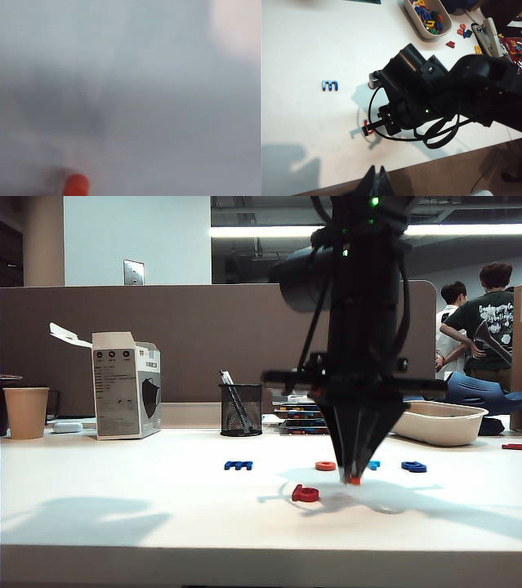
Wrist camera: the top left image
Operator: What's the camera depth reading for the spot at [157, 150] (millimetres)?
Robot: 109
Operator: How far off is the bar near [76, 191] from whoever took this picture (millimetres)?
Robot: 100
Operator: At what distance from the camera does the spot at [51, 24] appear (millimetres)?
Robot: 93
